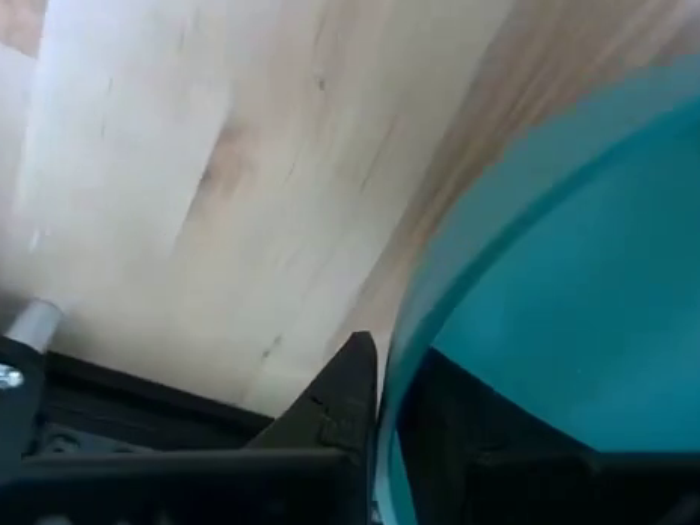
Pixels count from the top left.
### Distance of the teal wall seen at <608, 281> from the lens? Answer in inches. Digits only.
4.9

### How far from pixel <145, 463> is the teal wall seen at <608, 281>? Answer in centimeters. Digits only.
12.2

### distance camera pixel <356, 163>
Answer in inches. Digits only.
5.3

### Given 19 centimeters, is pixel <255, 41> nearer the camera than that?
Yes.

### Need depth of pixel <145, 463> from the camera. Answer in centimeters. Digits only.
3.5

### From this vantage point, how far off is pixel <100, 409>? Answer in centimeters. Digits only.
16.8

